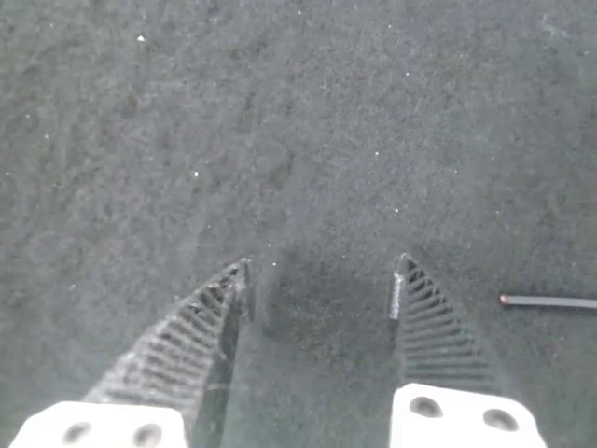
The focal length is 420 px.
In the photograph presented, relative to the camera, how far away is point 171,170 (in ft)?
0.441

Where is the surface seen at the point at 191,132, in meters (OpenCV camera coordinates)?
(-0.032, -0.027, 0.135)

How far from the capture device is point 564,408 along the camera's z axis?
0.135 m

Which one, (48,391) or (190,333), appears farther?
(48,391)

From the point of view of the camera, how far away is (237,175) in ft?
0.443

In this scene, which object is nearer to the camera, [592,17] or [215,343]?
[215,343]

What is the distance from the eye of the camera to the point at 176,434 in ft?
0.233

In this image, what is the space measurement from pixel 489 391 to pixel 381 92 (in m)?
0.092

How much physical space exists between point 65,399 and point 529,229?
0.157 meters

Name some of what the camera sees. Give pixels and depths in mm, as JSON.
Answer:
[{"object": "thin black lead", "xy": [550, 301], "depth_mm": 135}]

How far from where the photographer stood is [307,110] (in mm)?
136

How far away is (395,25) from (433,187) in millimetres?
53

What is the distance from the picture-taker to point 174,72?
0.134 metres

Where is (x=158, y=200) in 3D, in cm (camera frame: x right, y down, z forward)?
(-4.3, -0.5, 13.5)

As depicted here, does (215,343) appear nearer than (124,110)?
Yes

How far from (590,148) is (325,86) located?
88 millimetres

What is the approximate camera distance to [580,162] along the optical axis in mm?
136

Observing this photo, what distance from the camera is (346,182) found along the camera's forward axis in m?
0.136
